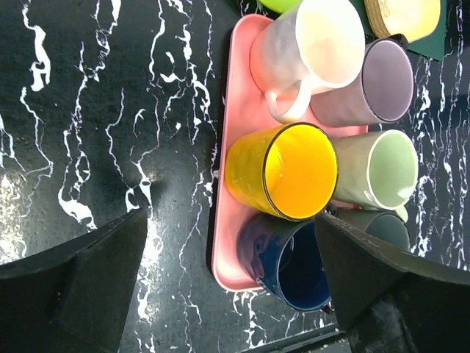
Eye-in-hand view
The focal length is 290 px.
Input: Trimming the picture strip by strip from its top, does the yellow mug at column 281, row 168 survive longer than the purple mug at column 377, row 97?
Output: Yes
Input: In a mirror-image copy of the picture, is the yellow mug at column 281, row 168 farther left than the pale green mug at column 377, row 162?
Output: No
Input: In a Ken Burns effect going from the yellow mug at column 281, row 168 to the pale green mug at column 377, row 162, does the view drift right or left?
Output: Right
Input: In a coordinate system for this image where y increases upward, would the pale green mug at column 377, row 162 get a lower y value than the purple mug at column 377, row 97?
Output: Yes
